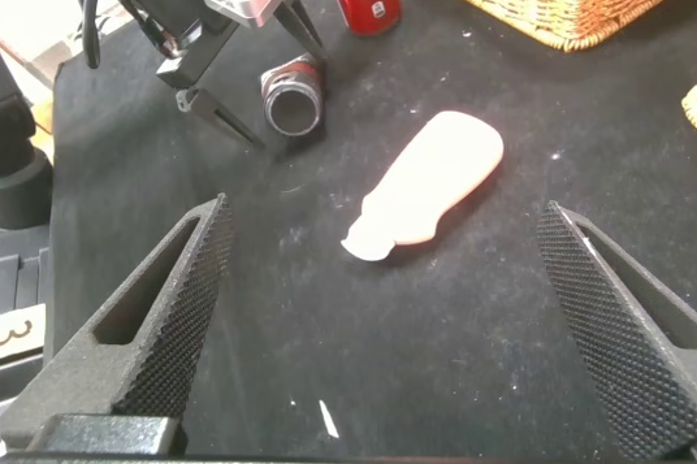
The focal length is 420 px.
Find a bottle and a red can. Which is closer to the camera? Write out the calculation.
Bottle: pixel (447, 160), depth ≈ 26.9 cm
Red can: pixel (372, 17), depth ≈ 39.6 cm
Compare the depths: 26.9 < 39.6
Closer to the camera: bottle
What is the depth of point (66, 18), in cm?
231.4
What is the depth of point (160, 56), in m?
0.549
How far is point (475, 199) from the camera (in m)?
0.273
